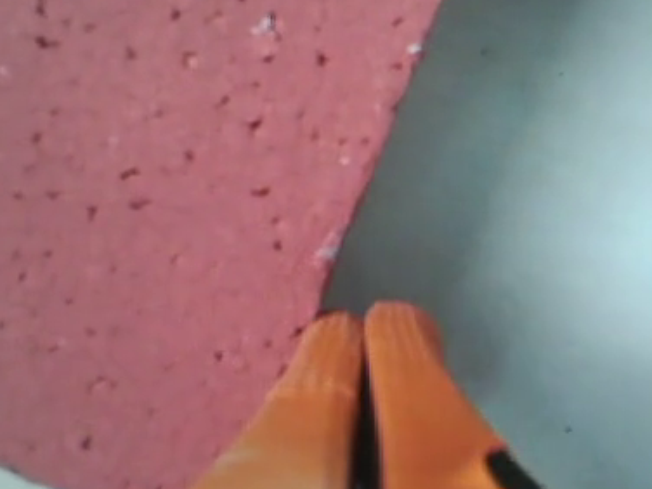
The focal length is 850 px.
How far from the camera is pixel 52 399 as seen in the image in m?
0.12

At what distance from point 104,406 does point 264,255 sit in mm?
30

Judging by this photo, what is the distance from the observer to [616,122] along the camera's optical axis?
0.522 feet

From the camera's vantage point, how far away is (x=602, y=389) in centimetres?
16.8

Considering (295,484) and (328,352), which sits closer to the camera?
(295,484)

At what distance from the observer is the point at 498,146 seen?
0.16 m

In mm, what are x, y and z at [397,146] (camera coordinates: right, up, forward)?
(14, 19, 163)

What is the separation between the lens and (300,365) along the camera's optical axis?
0.10 m

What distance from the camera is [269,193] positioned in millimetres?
116

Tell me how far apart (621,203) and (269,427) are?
0.10 meters

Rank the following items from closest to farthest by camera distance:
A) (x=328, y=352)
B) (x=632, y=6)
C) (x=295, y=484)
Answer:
(x=295, y=484) → (x=328, y=352) → (x=632, y=6)

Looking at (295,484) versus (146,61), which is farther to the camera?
(146,61)

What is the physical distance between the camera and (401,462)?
8.1 cm

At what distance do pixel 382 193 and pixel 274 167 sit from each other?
0.173 feet

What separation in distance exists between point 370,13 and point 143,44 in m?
0.03

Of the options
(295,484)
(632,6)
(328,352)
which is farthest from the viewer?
(632,6)

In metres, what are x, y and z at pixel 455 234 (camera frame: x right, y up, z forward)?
(0.025, 0.002, 0.165)

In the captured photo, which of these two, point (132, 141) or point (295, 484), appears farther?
point (132, 141)

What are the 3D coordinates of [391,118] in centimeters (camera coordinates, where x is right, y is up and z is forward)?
(0.9, 1.7, 11.3)

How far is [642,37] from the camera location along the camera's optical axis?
0.512 ft

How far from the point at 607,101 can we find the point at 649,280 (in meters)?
0.04

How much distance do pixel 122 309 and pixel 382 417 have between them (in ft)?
0.15

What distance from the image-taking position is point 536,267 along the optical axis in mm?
165
